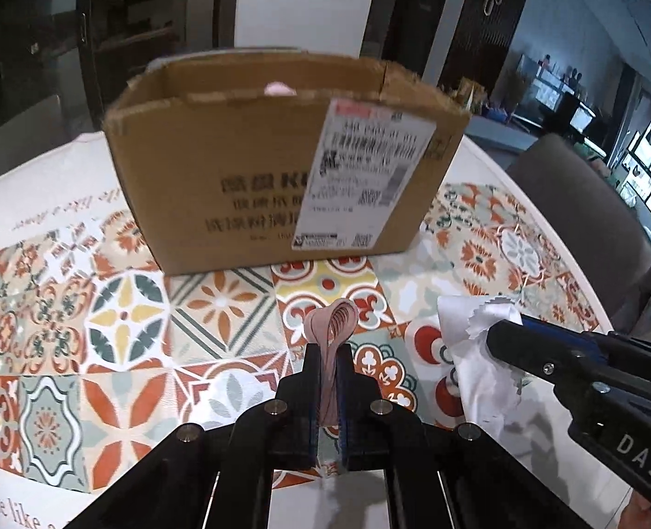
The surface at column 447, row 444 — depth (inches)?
2.5
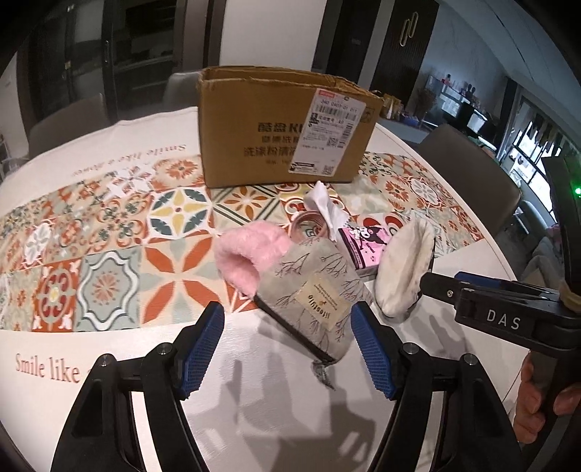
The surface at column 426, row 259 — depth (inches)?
7.1
